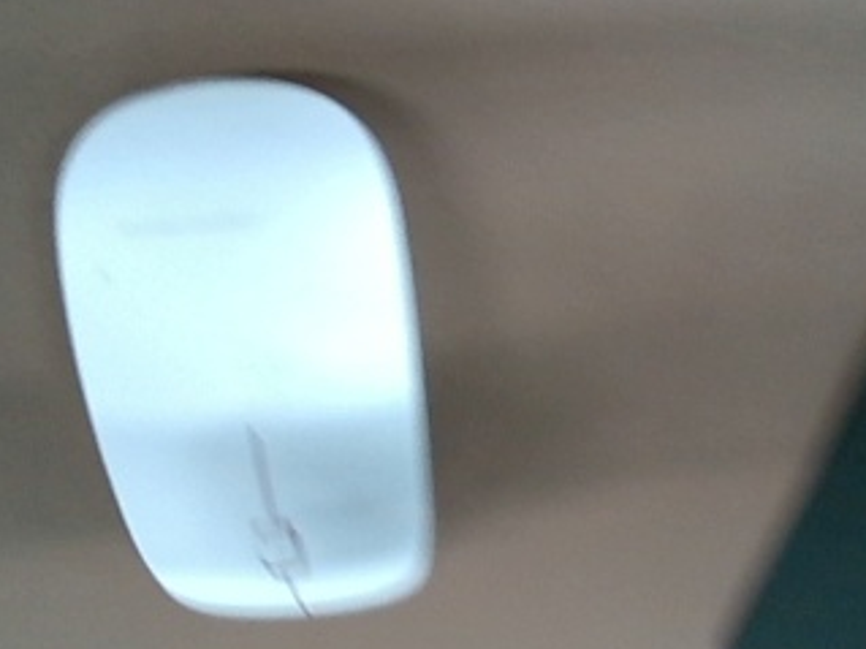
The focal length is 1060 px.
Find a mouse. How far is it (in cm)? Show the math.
Location: (245, 346)
Edge pixels: (80, 373), (418, 327)
Size in the image = √((418 - 80)² + (373 - 327)²) = 341 px
True size ≈ 6.3 cm
Distance = focal length × true size / size in the image = 1060 × 6.3 / 341 = 19.6 cm
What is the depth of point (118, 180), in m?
0.183
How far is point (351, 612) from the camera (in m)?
0.243
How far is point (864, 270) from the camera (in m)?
0.207
